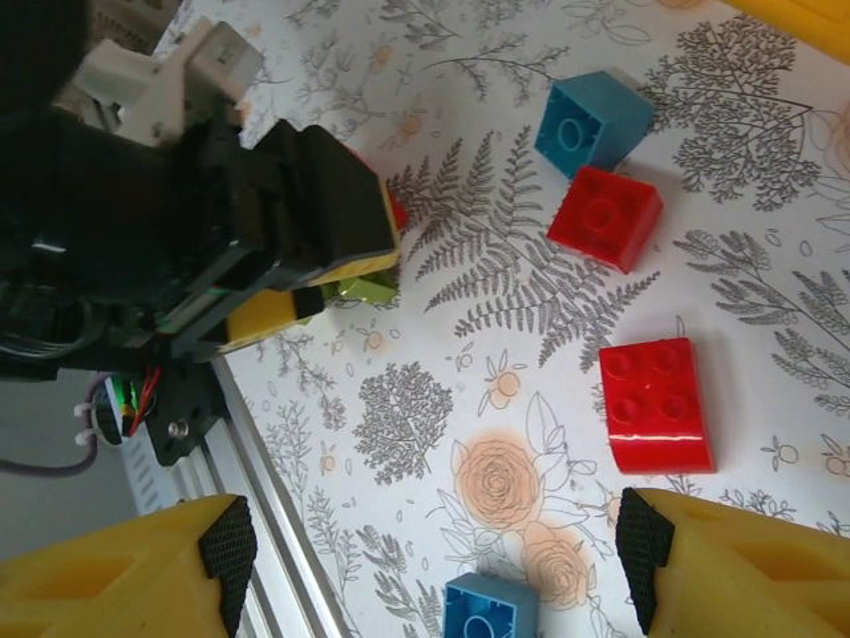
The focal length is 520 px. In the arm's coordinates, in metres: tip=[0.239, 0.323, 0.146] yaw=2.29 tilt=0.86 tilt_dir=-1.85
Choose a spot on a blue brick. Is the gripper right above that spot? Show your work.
Blue brick: pixel (598, 118)
Where the gripper would land: (615, 477)
Offset right in the picture ≈ 0.016 m, ignoring height (the point only appears left of the landing spot because of the viewpoint)
Offset up in the picture ≈ 0.132 m
Picture right, in the arm's axes = (cos(yaw), sin(yaw)) = (cos(2.29), sin(2.29)) = (-0.659, 0.752)
Picture up, in the arm's axes = (-sin(yaw), cos(yaw)) = (-0.752, -0.659)
Move = offset right × picture right + offset up × picture up = 0.016 × (-0.659, 0.752) + 0.132 × (-0.752, -0.659) = (-0.110, -0.075) m
New position = tip + move = (0.239, 0.323) + (-0.110, -0.075) = (0.129, 0.248) m
Distance to move = √((-0.110)² + (-0.075)²) = 0.133 m
Lined up (within 0.02 m)? 0.133 ≥ 0.02, so no
